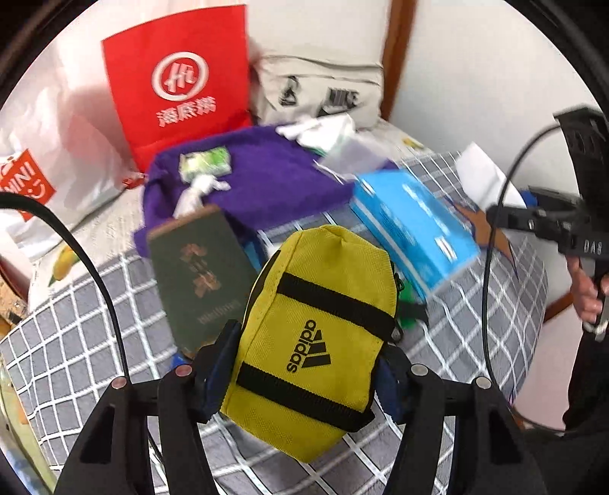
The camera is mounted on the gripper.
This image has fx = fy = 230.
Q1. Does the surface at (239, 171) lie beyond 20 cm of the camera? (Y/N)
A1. Y

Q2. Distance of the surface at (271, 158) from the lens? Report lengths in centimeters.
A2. 34.8 cm

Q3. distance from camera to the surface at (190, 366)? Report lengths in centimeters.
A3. 7.4 cm

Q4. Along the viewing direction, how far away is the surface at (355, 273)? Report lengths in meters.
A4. 0.100 m

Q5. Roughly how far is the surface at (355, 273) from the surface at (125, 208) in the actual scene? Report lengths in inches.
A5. 13.9 in

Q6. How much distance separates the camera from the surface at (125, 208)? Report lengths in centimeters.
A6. 27.7 cm

